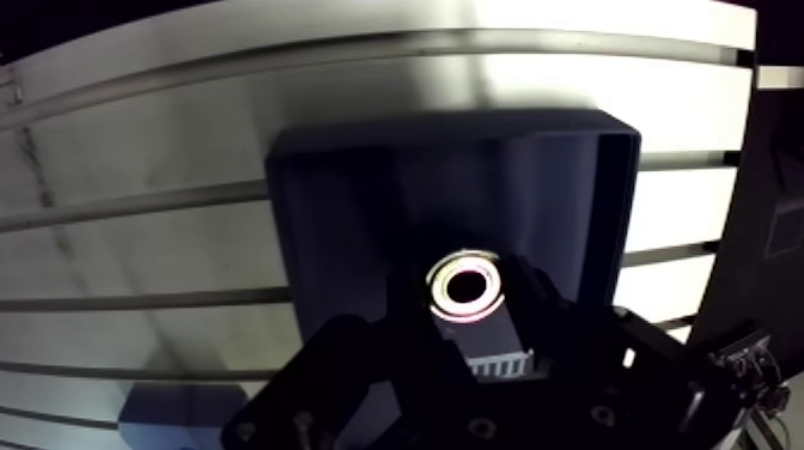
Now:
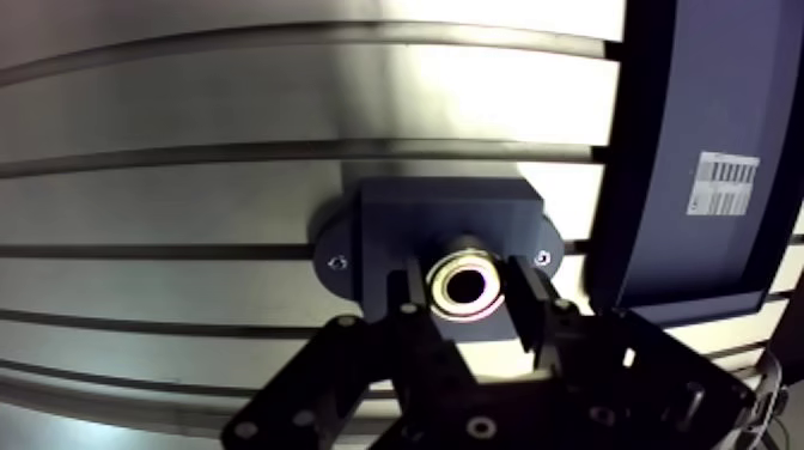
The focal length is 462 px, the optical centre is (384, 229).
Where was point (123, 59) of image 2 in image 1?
out of view
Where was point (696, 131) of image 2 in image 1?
hidden
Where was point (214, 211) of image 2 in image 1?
[60, 399]
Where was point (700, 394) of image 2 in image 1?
on the gripper
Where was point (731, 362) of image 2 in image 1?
out of view
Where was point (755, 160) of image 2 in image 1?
[522, 353]
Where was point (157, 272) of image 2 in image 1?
[46, 426]
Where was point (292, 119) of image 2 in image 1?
[74, 355]
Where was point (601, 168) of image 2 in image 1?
hidden
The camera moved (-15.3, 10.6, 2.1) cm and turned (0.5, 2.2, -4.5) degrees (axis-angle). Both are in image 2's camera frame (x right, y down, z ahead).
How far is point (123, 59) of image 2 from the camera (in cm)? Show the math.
Match in image 1: out of view, so can't triangulate
Depth by eye ≈ 16.7 cm
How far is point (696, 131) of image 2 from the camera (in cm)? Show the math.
Match in image 1: hidden, so can't triangulate
Depth by eye ≈ 18.5 cm
